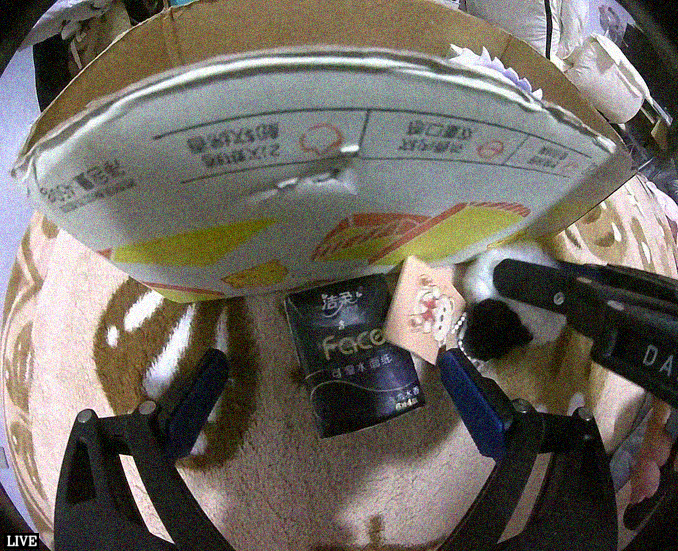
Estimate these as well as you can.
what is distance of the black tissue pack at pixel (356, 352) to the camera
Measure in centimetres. 10.2 cm
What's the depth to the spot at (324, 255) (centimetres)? 9.4 cm
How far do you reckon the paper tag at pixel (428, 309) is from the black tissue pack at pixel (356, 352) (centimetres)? 3.6 cm
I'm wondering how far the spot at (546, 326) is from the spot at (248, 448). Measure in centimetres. 15.6 cm
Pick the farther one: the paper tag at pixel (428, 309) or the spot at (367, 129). the paper tag at pixel (428, 309)
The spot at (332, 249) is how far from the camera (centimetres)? 9.1 cm
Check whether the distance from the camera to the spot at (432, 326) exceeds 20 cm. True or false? false
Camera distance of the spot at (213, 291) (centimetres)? 11.0 cm
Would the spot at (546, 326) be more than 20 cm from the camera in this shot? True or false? false
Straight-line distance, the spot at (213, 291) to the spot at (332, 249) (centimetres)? 6.0 cm
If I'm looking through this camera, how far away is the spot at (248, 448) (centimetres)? 10.2 cm
